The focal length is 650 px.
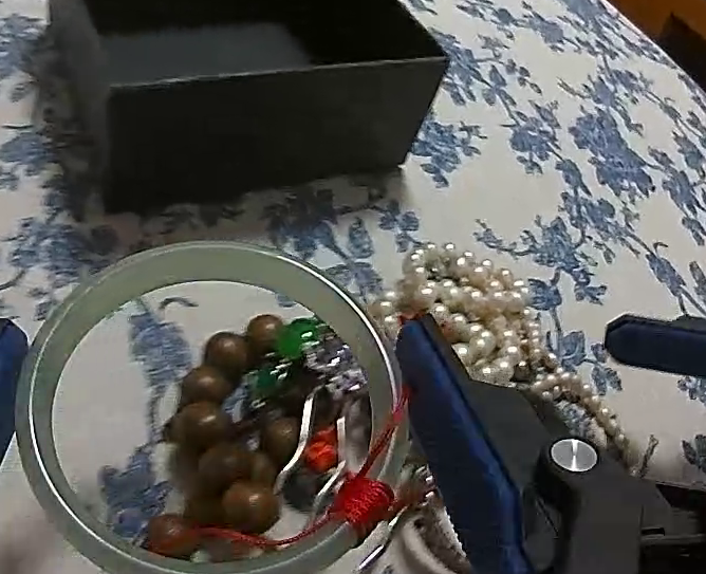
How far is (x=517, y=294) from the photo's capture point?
228mm

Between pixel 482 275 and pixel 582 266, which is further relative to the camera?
pixel 582 266

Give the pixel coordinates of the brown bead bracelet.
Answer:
(226,444)

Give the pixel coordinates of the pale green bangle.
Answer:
[47, 372]

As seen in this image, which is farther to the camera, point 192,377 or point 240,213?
point 240,213

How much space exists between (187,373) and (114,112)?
0.258 feet

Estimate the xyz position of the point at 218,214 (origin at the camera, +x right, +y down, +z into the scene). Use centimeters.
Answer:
(-4.8, -2.6, 22.9)

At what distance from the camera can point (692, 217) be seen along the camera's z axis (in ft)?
1.064

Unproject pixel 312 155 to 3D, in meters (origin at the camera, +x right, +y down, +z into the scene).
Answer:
(-0.015, -0.048, 0.234)

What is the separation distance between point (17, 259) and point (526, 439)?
6.62 inches

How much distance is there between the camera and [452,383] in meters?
0.104

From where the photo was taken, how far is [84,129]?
8.65 inches

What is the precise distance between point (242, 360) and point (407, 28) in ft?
0.476

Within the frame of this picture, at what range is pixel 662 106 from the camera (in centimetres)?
39.5

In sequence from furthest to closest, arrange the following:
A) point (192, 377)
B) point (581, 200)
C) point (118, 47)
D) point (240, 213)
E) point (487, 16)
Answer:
point (487, 16), point (581, 200), point (118, 47), point (240, 213), point (192, 377)

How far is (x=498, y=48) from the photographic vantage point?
36.8 centimetres

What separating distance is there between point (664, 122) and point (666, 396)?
21.4 centimetres

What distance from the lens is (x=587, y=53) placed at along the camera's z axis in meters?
0.404

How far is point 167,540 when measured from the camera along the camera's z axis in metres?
0.147
